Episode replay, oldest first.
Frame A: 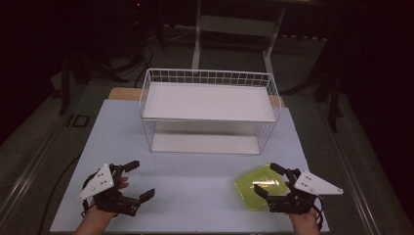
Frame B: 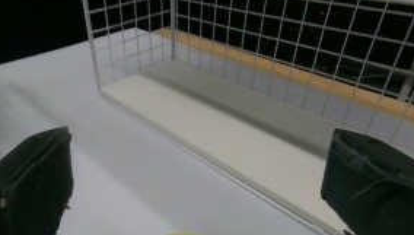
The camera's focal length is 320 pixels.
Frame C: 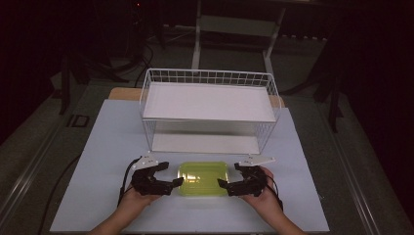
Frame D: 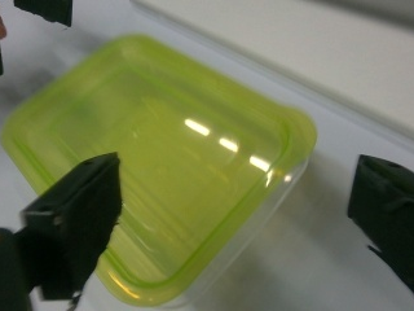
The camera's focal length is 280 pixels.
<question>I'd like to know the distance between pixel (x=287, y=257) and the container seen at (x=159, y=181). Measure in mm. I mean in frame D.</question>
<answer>91</answer>
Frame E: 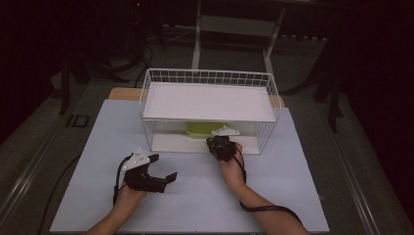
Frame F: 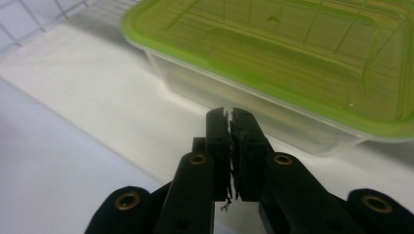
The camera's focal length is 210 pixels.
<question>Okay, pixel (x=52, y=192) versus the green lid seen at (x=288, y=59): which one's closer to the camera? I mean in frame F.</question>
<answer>pixel (x=52, y=192)</answer>
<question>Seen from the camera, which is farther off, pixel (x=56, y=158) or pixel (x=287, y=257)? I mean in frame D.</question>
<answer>pixel (x=56, y=158)</answer>
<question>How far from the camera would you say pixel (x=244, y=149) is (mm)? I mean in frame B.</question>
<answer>354</answer>
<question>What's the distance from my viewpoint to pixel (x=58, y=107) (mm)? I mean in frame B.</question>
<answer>441</answer>
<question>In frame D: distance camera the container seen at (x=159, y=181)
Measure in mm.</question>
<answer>186</answer>
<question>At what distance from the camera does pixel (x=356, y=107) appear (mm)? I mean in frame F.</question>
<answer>143</answer>
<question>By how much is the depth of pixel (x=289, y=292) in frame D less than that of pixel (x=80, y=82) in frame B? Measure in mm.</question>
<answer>369</answer>
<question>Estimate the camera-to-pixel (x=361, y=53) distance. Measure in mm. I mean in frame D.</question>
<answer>196</answer>
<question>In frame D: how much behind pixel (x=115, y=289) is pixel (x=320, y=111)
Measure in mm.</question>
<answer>37</answer>
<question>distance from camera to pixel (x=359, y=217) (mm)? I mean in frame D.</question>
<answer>84</answer>
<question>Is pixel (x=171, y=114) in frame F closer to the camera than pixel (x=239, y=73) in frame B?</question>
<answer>yes</answer>
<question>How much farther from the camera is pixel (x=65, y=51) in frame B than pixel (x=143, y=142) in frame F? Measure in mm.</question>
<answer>492</answer>
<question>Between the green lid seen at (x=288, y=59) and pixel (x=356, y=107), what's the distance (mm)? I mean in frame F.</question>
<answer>60</answer>
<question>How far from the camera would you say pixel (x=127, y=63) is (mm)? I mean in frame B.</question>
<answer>574</answer>
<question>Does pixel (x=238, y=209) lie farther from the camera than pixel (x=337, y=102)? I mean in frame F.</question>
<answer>no</answer>
